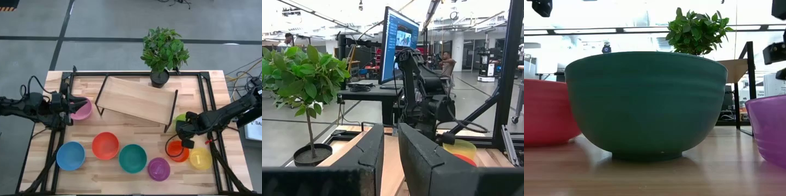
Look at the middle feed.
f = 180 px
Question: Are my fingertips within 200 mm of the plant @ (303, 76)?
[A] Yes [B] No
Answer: [B] No

